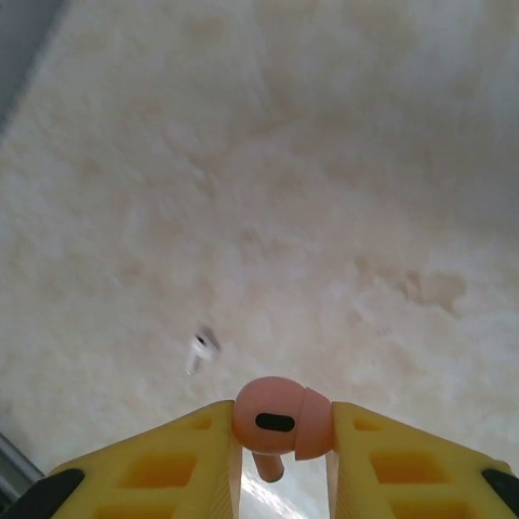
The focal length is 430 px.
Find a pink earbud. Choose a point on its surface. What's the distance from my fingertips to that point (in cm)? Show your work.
Where the fingertips would meet: pixel (285, 424), depth: about 9.3 cm
Pink earbud: pixel (280, 416), depth: about 7.8 cm
Ahead = object depth - fingertip depth = 7.8 - 9.3 = -1.5 cm
Right of the fingertips: about -0.1 cm
Down from the fingertips: about -0.7 cm
Distance = sqrt(ahead^2 + right^2 + down^2) = sqrt((-1.5)^2 + (-0.1)^2 + (-0.7)^2) = 1.7 cm
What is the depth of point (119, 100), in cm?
43.7
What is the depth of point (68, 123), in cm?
45.9
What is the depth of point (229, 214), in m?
0.356
